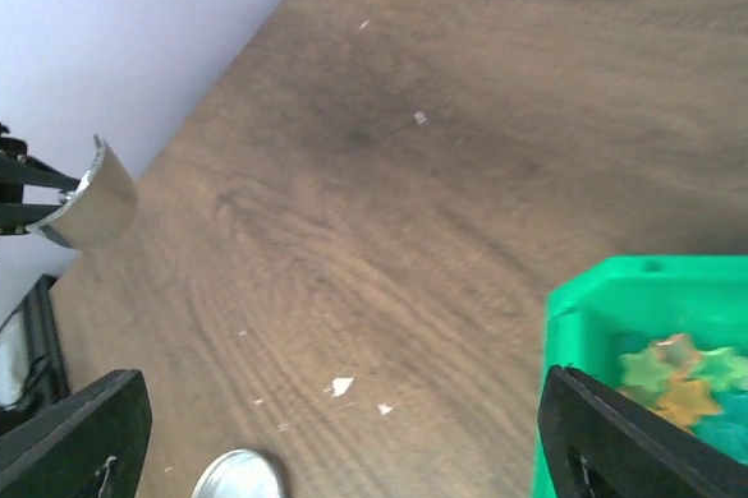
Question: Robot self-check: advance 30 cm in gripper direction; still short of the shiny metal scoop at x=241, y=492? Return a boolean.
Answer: false

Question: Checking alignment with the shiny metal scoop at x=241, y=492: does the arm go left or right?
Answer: left

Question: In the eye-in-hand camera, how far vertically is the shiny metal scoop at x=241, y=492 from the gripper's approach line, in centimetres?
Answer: 26.7 cm down

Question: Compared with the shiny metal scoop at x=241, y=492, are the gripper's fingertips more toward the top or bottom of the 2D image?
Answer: top

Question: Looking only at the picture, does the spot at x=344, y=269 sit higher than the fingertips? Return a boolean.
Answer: true

